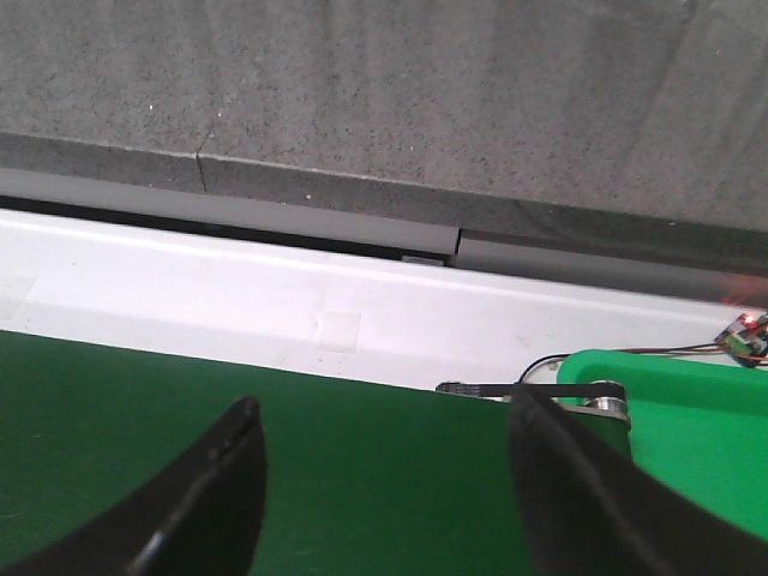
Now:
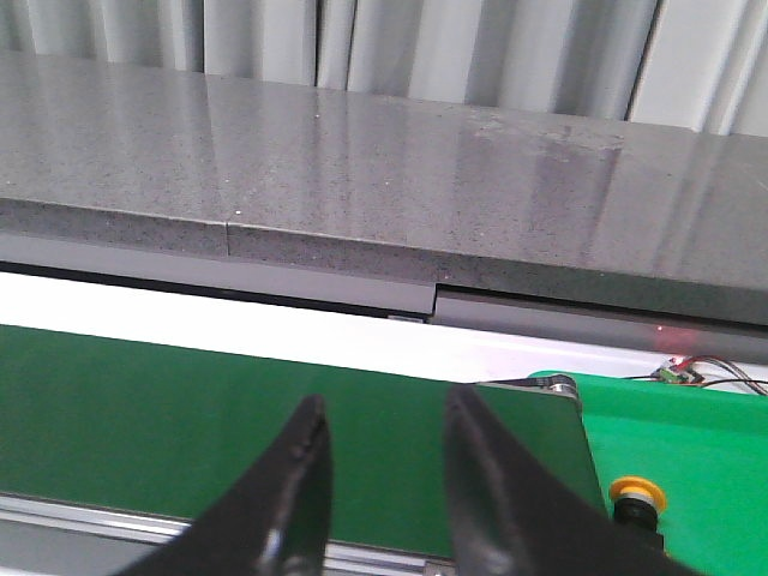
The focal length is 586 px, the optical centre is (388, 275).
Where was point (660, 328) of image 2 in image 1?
[734, 276]
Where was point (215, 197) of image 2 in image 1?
[184, 110]
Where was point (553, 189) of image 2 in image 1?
[618, 76]
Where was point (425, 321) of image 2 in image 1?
[445, 263]
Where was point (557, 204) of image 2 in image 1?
[621, 104]
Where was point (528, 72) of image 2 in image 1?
out of view
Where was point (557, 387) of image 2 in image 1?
[603, 401]
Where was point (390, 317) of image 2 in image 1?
[404, 259]
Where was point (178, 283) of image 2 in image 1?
[150, 216]
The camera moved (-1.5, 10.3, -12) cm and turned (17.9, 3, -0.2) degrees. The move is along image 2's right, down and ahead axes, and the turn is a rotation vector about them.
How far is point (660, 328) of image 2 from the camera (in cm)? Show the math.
Same point in image 1: (734, 276)
Lens distortion: small
Corrected for the turn = (734, 276) rotated by (-17.9, -3, 0.2) degrees = (710, 464)
Disparity in y = 464 − 328 = 136 px
Pixels from centre = 464 − 275 = 189 px
Depth = (focal length × move down − pixels from centre × move ahead) ÷ disparity = (586 × 10.3 − 189 × (-12)) ÷ 136 = (6035.8 − (-2268)) ÷ 136 = 8303.8 ÷ 136 = 61.1 cm
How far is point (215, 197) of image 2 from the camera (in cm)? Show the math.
Same point in image 1: (184, 110)
Lens distortion: small
Corrected for the turn = (184, 110) rotated by (-17.9, -3, 0.2) degrees = (157, 295)
Disparity in y = 295 − 197 = 98 px
Pixels from centre = 295 − 275 = 20 px
Depth = (focal length × move down − pixels from centre × move ahead) ÷ disparity = (586 × 10.3 − 20 × (-12)) ÷ 98 = (6035.8 − (-240)) ÷ 98 = 6275.8 ÷ 98 = 64.0 cm
